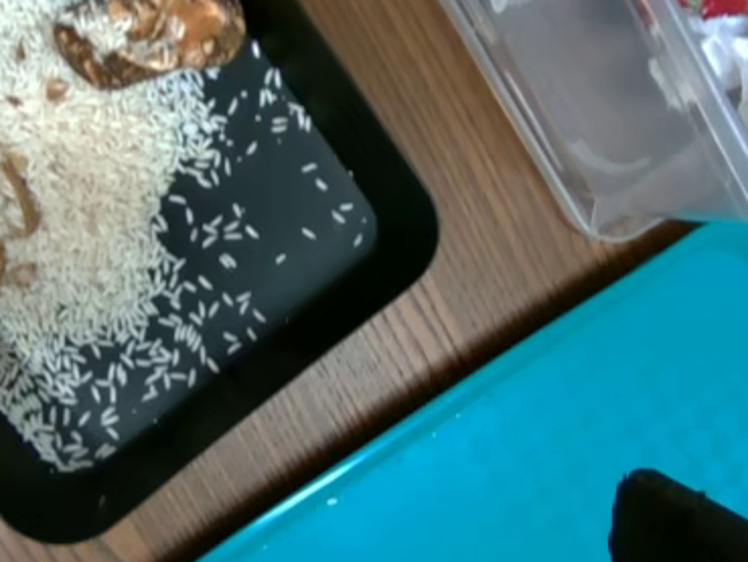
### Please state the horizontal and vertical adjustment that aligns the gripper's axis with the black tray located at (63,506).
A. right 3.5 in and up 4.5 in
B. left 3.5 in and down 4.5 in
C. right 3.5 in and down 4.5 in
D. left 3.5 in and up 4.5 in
B

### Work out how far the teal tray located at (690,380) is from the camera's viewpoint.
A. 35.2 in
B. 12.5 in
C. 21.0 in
B

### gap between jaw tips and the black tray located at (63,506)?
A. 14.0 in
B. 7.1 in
B

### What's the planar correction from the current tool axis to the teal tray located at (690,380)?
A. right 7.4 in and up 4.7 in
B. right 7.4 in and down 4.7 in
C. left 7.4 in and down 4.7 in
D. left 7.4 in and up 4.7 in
B

